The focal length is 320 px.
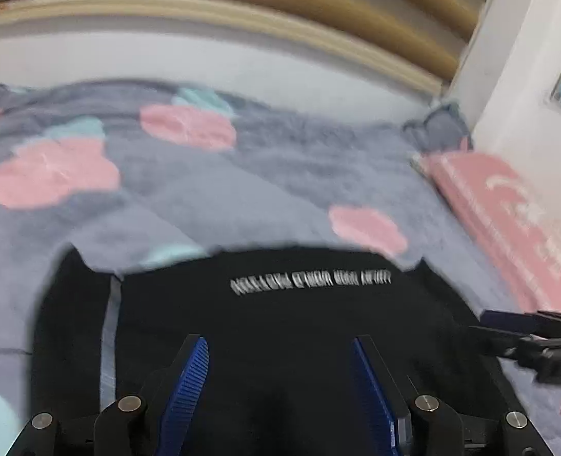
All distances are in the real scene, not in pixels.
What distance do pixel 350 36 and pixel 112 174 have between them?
706mm

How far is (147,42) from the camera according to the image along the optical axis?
0.624 metres

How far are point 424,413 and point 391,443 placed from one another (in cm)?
1.2

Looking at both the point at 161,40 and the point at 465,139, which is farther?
the point at 465,139

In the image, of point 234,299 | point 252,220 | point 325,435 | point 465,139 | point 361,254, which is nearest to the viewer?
point 325,435

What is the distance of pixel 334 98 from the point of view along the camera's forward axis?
2.941 feet

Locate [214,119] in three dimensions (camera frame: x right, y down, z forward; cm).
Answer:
(-15.0, -24.9, 68.1)

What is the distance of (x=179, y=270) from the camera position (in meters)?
0.274

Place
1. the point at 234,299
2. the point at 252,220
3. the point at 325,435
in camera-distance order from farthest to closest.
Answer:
the point at 252,220, the point at 234,299, the point at 325,435

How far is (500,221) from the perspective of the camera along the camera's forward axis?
64.9 centimetres

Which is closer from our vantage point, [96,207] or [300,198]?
[96,207]

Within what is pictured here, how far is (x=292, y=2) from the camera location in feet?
2.109

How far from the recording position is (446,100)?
0.948 m

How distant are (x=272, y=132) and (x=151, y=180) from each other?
352 mm

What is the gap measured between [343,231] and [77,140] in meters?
0.509

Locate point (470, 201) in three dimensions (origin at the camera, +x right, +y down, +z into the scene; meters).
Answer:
(0.493, -0.078, 0.714)

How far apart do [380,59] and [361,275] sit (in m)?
0.777

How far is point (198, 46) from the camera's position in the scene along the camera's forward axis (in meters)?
0.678

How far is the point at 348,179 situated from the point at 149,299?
0.536 m

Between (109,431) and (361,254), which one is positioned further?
(361,254)

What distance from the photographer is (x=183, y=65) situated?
698 mm

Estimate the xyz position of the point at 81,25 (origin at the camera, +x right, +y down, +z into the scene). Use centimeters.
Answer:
(-46.5, -49.4, 52.1)

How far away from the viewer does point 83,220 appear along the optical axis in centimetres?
35.7
